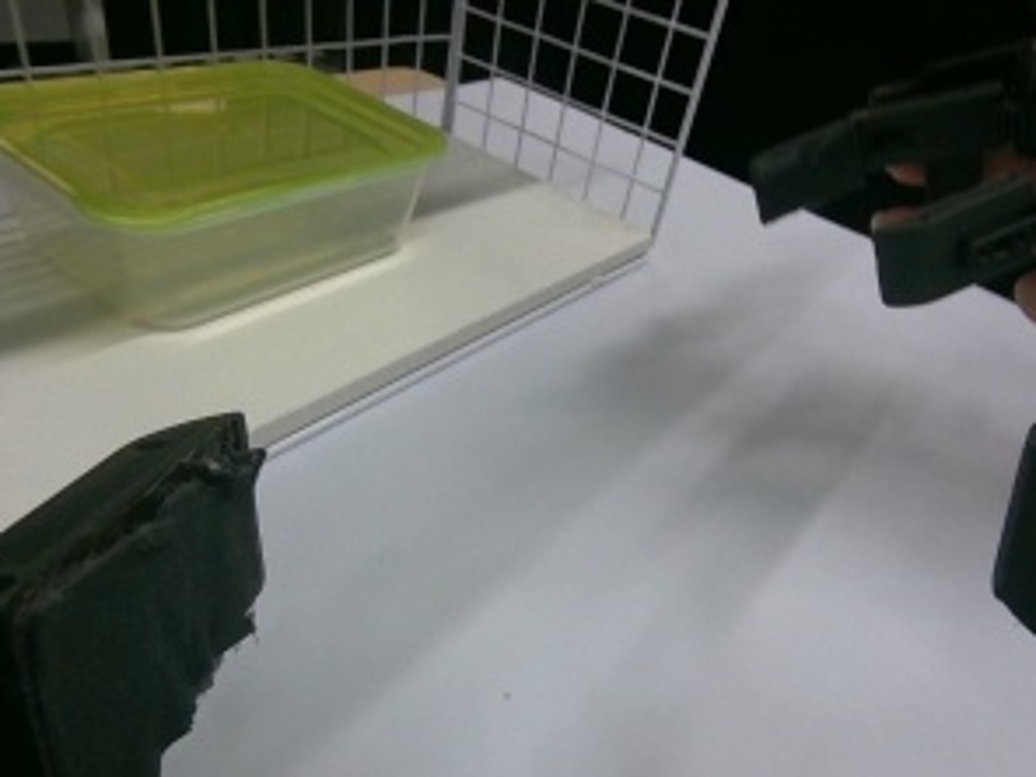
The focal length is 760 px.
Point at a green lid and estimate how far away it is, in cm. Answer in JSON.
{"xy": [190, 134], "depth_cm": 32.0}
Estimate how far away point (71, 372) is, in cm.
23.8
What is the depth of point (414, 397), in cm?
28.6
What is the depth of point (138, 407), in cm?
23.2
